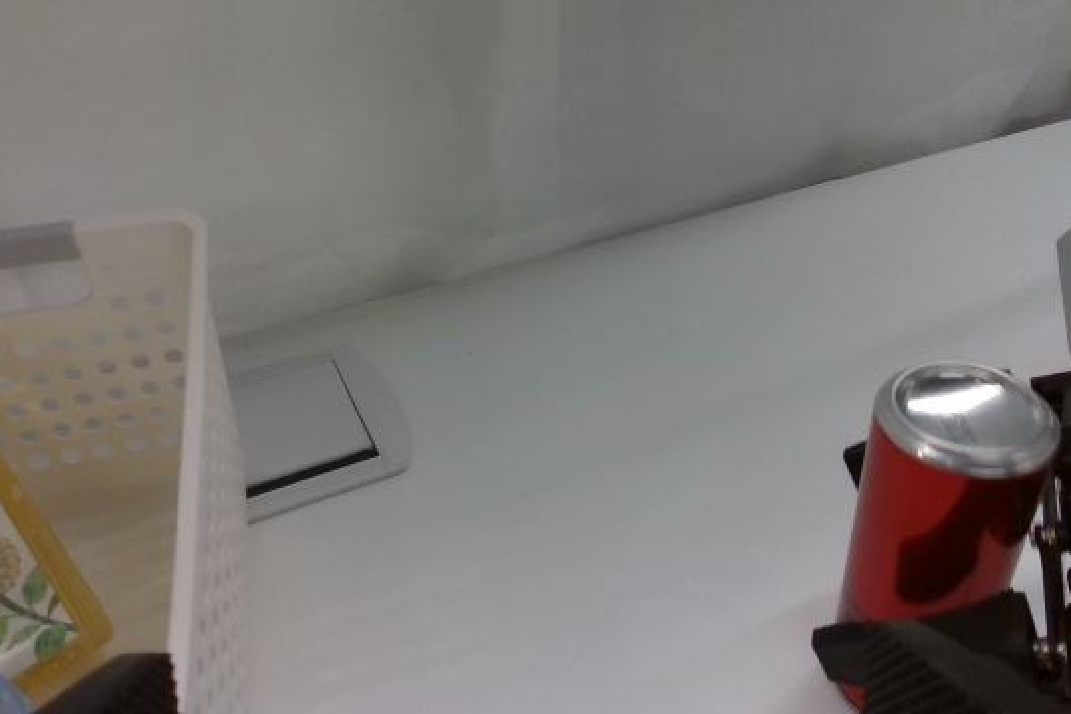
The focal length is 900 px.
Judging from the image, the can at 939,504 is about 8 centimeters long.
